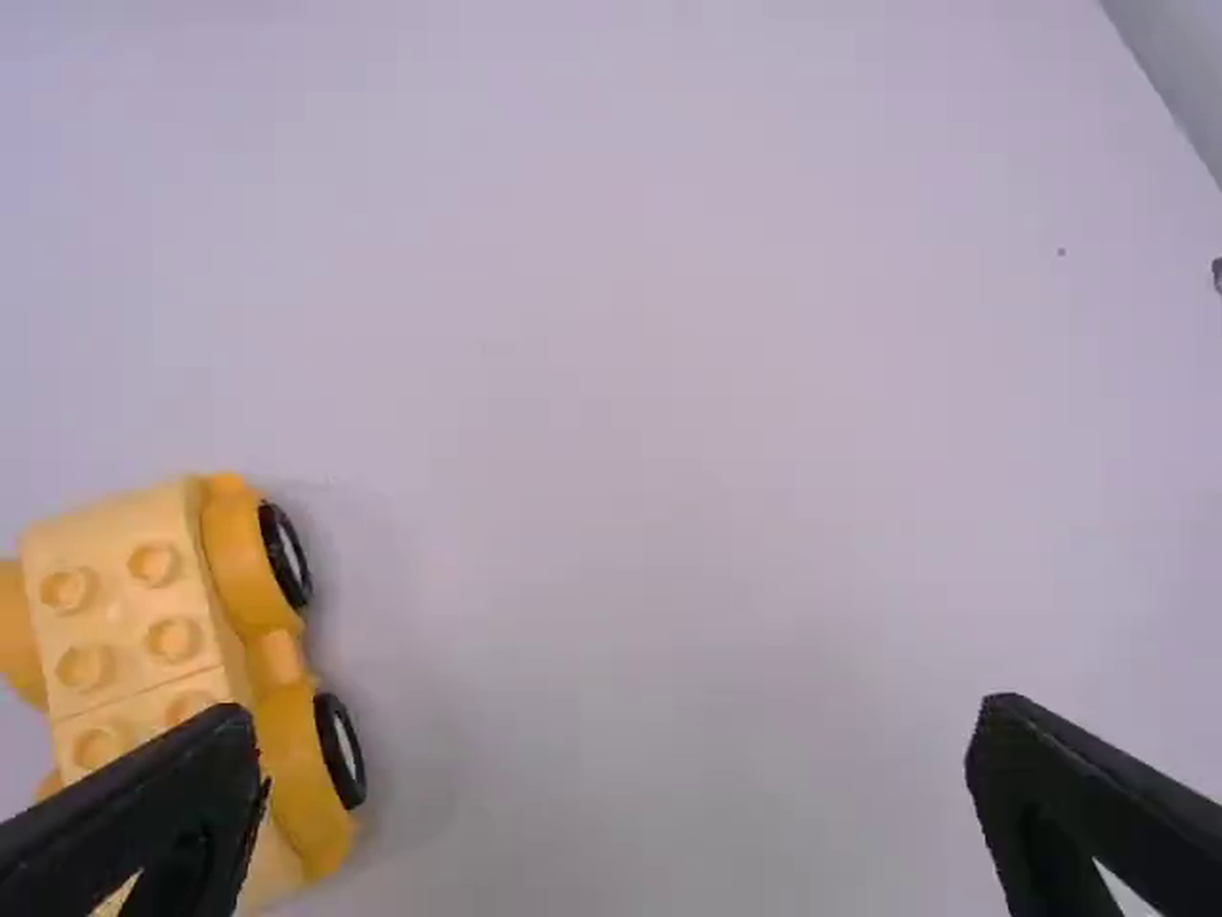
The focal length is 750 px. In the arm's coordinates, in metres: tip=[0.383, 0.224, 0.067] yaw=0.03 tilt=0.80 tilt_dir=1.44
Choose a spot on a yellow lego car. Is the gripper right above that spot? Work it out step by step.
Yellow lego car: pixel (149, 602)
Spot straight below the gripper: (551, 735)
Offset right in the picture ~ -0.085 m
Offset up in the picture ~ 0.026 m
Picture right, in the arm's axes = (cos(yaw), sin(yaw)) = (cos(0.03), sin(0.03)) = (1.000, 0.030)
Picture up, in the arm's axes = (-sin(yaw), cos(yaw)) = (-0.030, 1.000)
Move = offset right * picture right + offset up * picture up = -0.085 * (1.000, 0.030) + 0.026 * (-0.030, 1.000) = (-0.086, 0.023) m
Target = tip + move = (0.383, 0.224) + (-0.086, 0.023) = (0.297, 0.247) m
Length of the move = sqrt((-0.086)**2 + 0.023**2) = 0.089 m
Lined up (within 0.02 m)? 0.089 >= 0.02, so no
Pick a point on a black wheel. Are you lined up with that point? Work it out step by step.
Black wheel: pixel (337, 734)
Spot straight below the gripper: (551, 735)
Offset right in the picture ~ -0.049 m
Offset up in the picture ~ 0.000 m
Picture right, in the arm's axes = (cos(yaw), sin(yaw)) = (cos(0.03), sin(0.03)) = (1.000, 0.030)
Picture up, in the arm's axes = (-sin(yaw), cos(yaw)) = (-0.030, 1.000)
Move = offset right * picture right + offset up * picture up = -0.049 * (1.000, 0.030) + 0.000 * (-0.030, 1.000) = (-0.049, -0.001) m
Target = tip + move = (0.383, 0.224) + (-0.049, -0.001) = (0.334, 0.223) m
Length of the move = sqrt((-0.049)**2 + (-0.001)**2) = 0.049 m
Lined up (within 0.02 m)? 0.049 >= 0.02, so no
